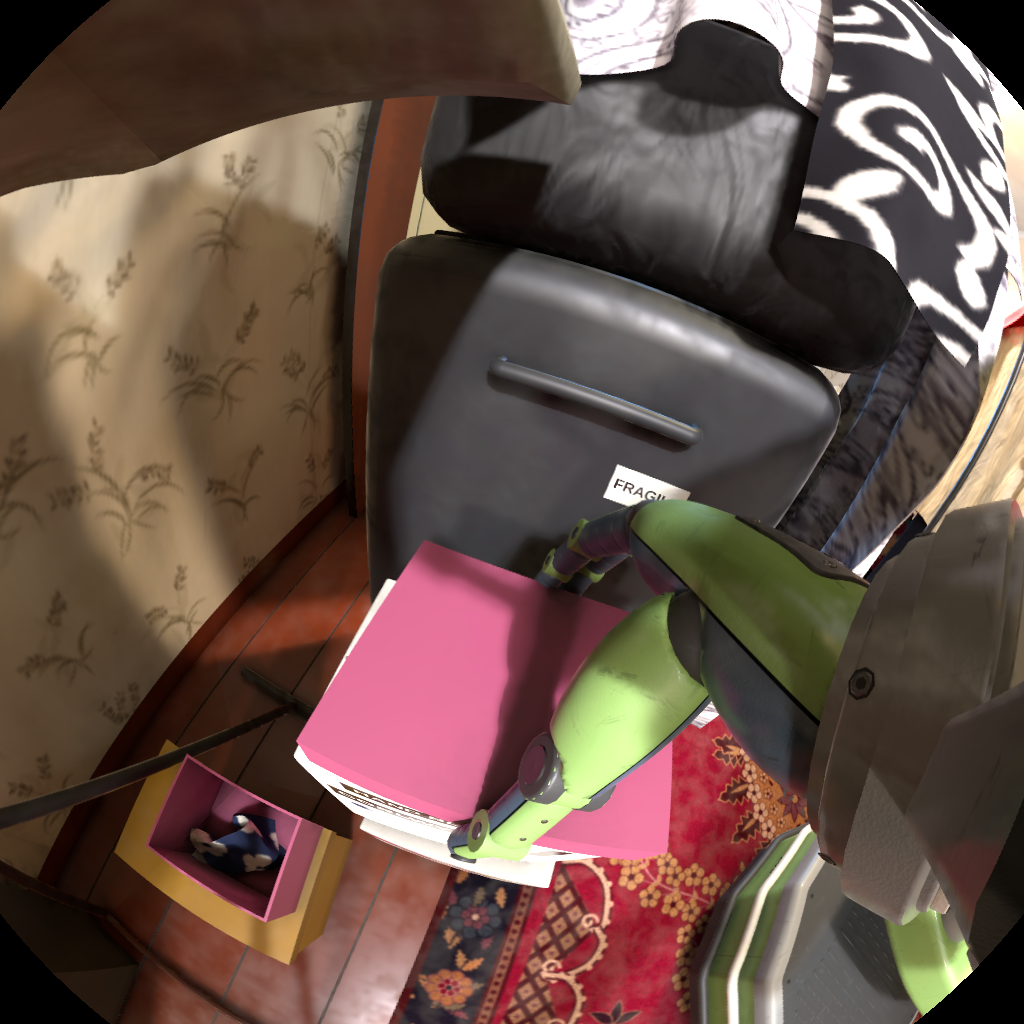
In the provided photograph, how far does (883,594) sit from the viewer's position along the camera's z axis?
0.035 m

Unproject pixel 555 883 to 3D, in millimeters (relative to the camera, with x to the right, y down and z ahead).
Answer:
(74, 629, 450)

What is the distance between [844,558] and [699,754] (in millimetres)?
724

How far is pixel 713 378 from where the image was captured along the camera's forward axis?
221 mm

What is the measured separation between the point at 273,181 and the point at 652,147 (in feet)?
1.995

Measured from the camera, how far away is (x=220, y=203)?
1.056ft

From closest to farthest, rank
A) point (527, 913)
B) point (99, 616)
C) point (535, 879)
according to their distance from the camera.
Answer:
point (535, 879) < point (99, 616) < point (527, 913)

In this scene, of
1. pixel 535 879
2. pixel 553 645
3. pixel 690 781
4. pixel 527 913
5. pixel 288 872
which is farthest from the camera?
pixel 690 781

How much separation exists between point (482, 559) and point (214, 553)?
1.968 ft

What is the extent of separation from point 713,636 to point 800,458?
249 mm

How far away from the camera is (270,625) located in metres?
0.715

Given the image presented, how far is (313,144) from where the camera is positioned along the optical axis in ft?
1.308

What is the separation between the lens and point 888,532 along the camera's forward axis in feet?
0.523

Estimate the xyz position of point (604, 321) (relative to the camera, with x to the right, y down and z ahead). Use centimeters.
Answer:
(5.8, -12.0, 22.2)

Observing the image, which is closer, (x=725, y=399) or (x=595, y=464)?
(x=725, y=399)

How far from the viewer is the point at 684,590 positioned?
3.27 inches

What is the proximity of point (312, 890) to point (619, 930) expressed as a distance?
521mm

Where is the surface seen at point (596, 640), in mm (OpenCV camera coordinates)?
(43, 66, 190)

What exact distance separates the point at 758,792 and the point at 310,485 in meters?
1.313

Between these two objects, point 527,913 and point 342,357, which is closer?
point 527,913

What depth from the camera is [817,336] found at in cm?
19.0

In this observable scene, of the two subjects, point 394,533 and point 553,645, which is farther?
point 394,533

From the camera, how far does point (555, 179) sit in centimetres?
17.3
